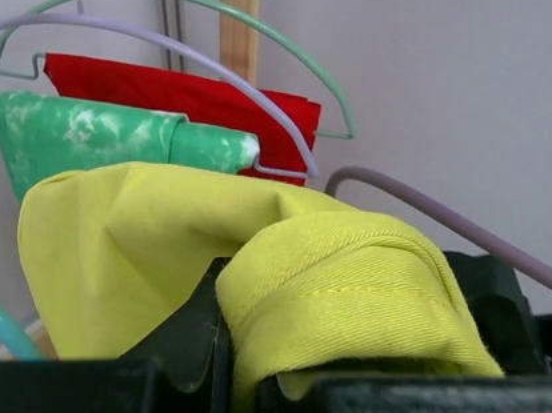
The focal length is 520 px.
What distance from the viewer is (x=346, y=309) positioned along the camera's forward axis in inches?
3.26

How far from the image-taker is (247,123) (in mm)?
533

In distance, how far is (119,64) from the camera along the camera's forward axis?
0.538 meters

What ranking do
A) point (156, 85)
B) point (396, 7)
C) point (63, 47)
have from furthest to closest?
point (63, 47) > point (396, 7) > point (156, 85)

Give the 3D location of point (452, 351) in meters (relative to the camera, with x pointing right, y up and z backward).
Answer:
(0.028, -0.023, -0.085)

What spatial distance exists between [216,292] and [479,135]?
0.609m

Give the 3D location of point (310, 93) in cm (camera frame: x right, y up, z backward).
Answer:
(4.8, 16.3, -76.0)

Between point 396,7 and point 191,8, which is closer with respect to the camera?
point 396,7

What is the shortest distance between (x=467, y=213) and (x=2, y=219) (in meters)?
0.640

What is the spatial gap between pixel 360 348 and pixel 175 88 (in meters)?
0.490

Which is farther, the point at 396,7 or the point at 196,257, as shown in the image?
the point at 396,7

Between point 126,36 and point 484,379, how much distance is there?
820 millimetres

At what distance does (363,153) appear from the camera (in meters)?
0.758

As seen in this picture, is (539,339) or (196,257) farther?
(539,339)

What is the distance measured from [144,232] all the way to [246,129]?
15.79 inches

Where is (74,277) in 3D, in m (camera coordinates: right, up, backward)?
(-0.073, -0.026, -0.184)

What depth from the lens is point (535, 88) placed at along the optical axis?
0.589 metres

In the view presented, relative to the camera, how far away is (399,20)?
637 millimetres

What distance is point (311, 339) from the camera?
0.079 m

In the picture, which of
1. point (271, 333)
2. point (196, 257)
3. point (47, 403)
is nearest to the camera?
point (47, 403)

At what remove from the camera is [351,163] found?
77.7 cm

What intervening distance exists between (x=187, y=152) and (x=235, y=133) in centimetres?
4.5

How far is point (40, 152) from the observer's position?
1.565 feet
